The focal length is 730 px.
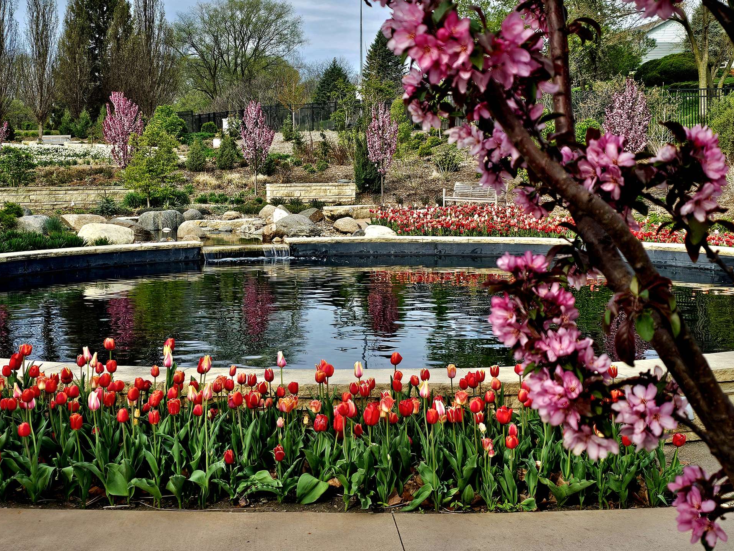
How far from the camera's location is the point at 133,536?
9.79ft

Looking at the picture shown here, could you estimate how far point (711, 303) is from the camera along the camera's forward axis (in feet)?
32.2

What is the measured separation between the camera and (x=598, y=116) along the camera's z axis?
27765 millimetres

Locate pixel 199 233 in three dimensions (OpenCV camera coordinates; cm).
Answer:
(-499, -126, 2183)

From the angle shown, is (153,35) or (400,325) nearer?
(400,325)

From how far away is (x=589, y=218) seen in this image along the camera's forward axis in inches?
61.4

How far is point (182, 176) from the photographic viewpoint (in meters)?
32.0

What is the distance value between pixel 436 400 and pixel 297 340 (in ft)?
14.8

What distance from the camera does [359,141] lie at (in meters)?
28.1

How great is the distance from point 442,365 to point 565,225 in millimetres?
4909

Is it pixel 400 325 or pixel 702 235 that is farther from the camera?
pixel 400 325

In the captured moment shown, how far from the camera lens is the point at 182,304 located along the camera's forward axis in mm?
10008

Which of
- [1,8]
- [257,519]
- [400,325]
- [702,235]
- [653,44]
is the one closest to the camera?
[702,235]

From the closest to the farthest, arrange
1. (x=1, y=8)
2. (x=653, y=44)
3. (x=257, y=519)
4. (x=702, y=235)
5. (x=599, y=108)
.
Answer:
(x=702, y=235) → (x=257, y=519) → (x=599, y=108) → (x=1, y=8) → (x=653, y=44)

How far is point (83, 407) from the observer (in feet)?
12.9

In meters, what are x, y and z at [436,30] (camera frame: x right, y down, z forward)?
(0.13, -0.45, 1.34)

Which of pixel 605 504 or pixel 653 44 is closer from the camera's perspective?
pixel 605 504

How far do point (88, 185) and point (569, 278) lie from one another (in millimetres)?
30276

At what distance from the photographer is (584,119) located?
24.6 metres

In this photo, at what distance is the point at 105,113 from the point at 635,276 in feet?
136

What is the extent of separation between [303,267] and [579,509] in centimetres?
1155

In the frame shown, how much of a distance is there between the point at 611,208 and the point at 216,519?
2367 mm

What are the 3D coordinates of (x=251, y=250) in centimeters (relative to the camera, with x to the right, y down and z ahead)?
(-254, -56, 1613)
